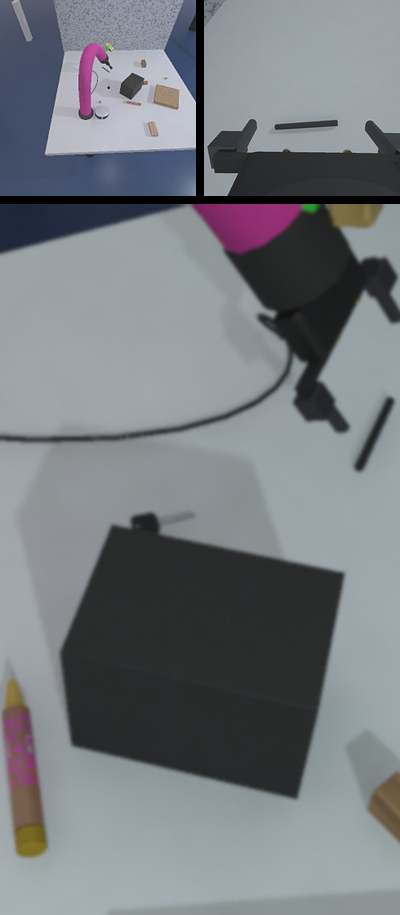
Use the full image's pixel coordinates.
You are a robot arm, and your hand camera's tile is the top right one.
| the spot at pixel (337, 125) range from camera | 203 mm |
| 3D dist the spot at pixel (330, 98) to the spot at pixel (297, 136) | 67 mm |
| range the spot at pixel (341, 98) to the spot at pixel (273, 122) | 100 mm |
